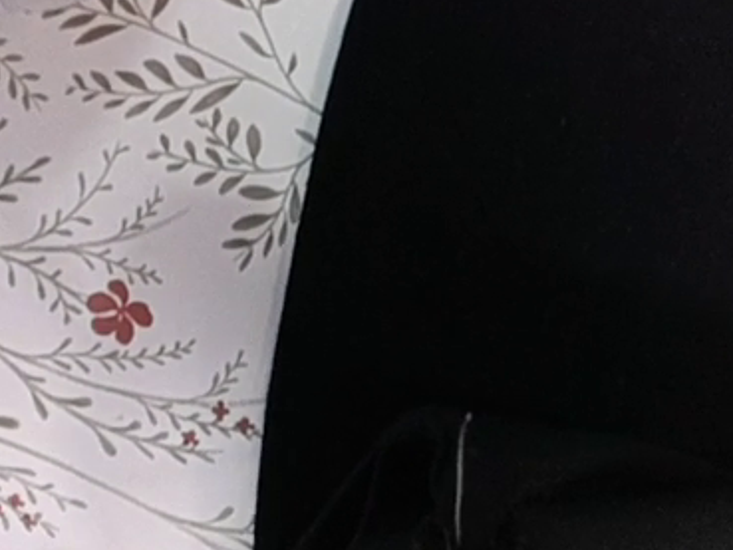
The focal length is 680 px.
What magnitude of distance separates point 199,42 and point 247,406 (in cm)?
8.3

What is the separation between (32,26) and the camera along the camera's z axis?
0.464ft

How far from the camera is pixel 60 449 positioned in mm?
149

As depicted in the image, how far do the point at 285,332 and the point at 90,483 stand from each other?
6.1 cm

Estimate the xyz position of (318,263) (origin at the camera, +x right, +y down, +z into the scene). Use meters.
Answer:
(-0.011, -0.003, 0.150)

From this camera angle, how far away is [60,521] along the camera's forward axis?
0.491ft

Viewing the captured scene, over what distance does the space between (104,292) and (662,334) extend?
0.445 feet

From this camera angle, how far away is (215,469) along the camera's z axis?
0.15m

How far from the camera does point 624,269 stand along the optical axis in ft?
0.52

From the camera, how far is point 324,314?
0.15 meters

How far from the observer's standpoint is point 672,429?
6.43 inches

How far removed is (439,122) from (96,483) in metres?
0.12

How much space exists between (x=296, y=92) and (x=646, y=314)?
0.10 m

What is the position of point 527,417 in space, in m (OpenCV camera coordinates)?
(0.038, 0.035, 0.159)

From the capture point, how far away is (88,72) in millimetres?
144

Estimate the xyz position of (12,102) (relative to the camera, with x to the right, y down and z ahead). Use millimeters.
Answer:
(-85, -38, 142)

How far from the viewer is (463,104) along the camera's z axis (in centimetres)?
15.2

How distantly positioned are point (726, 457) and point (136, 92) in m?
0.18
